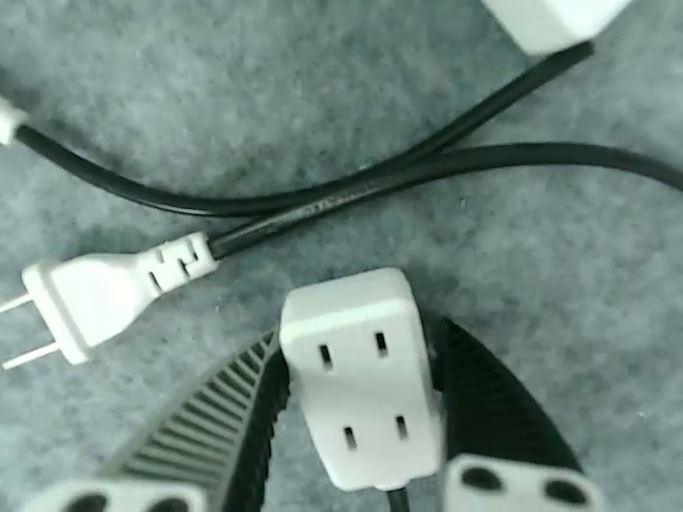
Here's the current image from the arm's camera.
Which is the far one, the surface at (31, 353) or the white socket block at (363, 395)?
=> the surface at (31, 353)
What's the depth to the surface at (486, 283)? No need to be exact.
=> 12cm
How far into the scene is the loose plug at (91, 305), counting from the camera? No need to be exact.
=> 11cm
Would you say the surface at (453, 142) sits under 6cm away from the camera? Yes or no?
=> no
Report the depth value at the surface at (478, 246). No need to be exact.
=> 11cm
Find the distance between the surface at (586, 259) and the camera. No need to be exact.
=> 11cm
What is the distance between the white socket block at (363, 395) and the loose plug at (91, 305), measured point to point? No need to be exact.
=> 6cm
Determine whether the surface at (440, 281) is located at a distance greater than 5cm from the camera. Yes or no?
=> yes
